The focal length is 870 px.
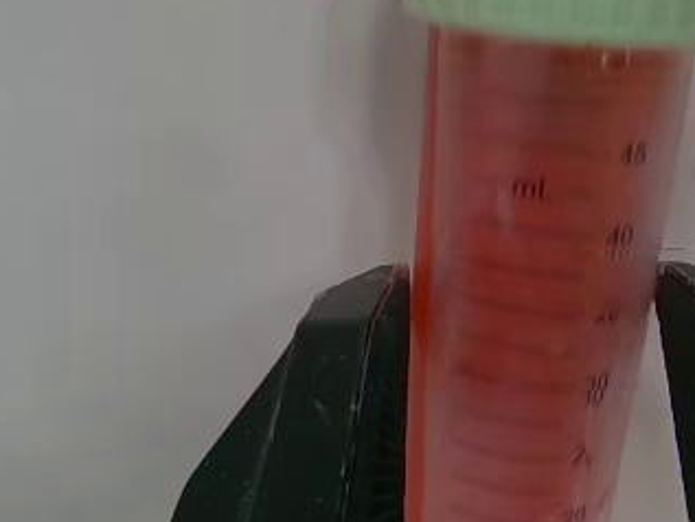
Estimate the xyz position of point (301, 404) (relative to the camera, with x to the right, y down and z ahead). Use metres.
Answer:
(-0.004, 0.012, 0.074)

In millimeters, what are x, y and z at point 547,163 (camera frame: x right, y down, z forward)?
(21, -10, 88)

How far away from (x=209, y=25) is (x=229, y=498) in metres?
0.061

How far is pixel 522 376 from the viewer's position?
0.100 m

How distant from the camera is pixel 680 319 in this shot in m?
0.095

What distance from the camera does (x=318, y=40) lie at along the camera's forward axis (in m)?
0.105

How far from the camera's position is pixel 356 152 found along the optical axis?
109 millimetres

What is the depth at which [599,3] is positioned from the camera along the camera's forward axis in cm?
7.8

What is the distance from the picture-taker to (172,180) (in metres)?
0.115

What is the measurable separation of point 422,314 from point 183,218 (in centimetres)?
3.4

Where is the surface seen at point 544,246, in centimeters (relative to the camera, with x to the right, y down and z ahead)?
(2.1, -0.2, 9.2)

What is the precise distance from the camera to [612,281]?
0.095m

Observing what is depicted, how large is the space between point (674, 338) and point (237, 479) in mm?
54

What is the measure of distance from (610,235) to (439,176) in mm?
21

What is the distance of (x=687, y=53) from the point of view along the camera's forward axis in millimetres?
92

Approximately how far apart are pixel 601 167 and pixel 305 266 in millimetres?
43

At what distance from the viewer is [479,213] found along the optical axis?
96mm
